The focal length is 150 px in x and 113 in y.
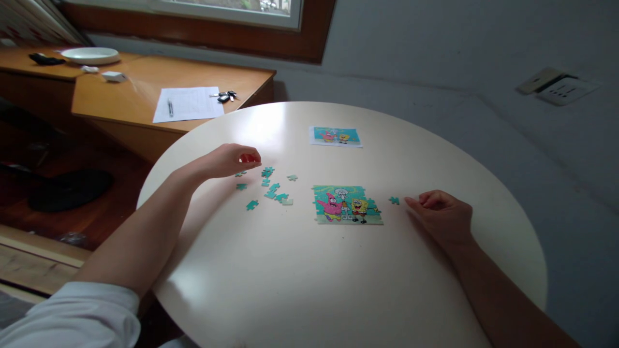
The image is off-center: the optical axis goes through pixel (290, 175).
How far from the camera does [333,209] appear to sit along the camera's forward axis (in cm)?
28.8

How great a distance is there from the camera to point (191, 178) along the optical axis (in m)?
0.213

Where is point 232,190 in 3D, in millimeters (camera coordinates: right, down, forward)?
(-112, 38, 299)

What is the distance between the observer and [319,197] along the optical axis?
0.303 m

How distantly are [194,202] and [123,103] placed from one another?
1740 millimetres

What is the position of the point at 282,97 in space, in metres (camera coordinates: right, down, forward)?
(-0.060, -0.729, 1.081)

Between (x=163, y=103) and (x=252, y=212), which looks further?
(x=163, y=103)

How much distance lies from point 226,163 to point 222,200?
0.343 feet

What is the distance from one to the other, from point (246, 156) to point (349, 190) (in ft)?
0.744

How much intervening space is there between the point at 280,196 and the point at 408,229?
24.2 cm

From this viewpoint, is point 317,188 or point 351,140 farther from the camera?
point 351,140

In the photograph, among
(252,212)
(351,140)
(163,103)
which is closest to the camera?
(252,212)

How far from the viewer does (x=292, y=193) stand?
308 millimetres

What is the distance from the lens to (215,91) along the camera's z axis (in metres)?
0.626

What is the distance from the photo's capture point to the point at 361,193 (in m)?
0.317

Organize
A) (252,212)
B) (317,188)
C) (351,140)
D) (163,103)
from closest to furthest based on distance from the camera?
1. (252,212)
2. (317,188)
3. (351,140)
4. (163,103)

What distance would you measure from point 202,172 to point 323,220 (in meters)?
0.220

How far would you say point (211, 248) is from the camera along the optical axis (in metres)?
0.229

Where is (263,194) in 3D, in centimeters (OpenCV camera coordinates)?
(-5.4, 5.0, 29.9)

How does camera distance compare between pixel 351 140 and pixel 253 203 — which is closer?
pixel 253 203

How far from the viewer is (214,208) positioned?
0.271 meters

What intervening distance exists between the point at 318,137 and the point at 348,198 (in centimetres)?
24.2

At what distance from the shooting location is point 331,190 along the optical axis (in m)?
0.315
